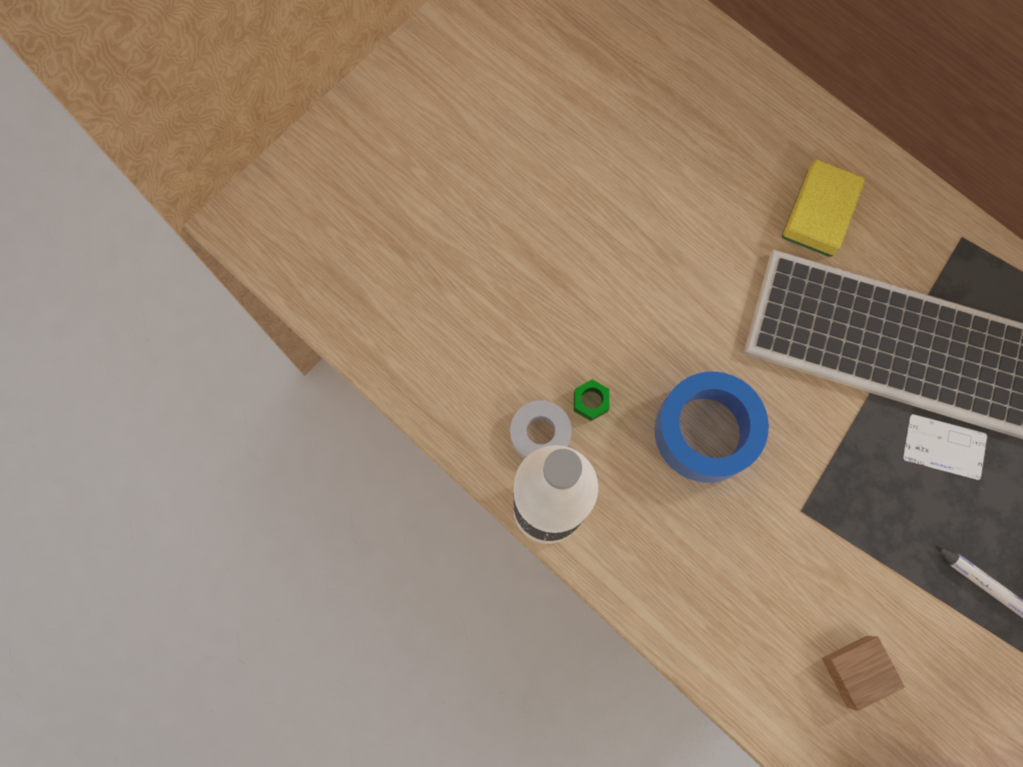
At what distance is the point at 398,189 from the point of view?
3.562 ft

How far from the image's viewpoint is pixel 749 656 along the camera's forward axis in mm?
955

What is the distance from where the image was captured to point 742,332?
3.419 feet

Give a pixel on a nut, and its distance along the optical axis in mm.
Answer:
(592,388), 1009 mm

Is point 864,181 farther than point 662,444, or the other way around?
point 864,181

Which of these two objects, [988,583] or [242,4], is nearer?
[242,4]

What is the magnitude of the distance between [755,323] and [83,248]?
1387 millimetres

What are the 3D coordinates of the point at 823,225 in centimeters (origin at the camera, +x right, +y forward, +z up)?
(36.0, 104.2, 18.3)

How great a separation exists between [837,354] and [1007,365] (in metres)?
0.189

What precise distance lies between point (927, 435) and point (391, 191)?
0.680 m

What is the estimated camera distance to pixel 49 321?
1.766m

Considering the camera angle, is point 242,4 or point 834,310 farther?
point 834,310

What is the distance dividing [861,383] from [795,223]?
198mm

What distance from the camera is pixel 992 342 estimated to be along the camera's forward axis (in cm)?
102.0

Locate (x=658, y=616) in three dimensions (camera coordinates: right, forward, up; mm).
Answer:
(157, 965, -250)

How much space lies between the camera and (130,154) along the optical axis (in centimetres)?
91.6

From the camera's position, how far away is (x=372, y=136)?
43.41 inches

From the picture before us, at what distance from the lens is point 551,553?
98.1cm
